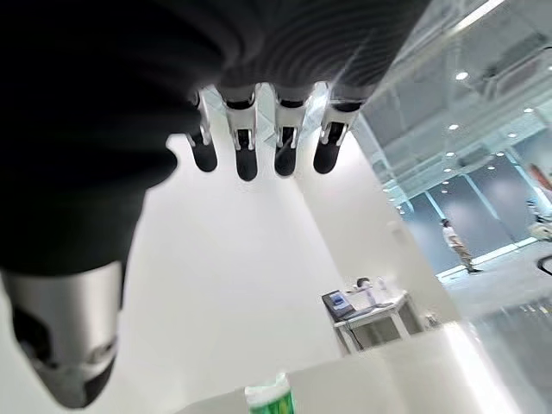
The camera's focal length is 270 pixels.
Input: Point 208,273 — depth, in cm? Number only.
Output: 101.5
Input: Work out whether point 180,178 or point 301,262 is the more distant one.
Output: point 301,262
Input: How far do you reckon point 103,345 is from point 180,178, in cm? Number only.
Output: 115.7
Input: please estimate depth for point 207,237
(Unit: cm) Number only.
Output: 110.5
Input: What's the straight distance from point 374,21 over to point 208,273, in cm? Number only.
Output: 100.8
Input: Give the 3D distance separating point 207,237 and point 301,262. (Unit: cm) Number only.
Output: 74.4
Input: How much larger is the depth of point 210,298 than that of point 374,21, in cm? Number only.
Output: 90.5
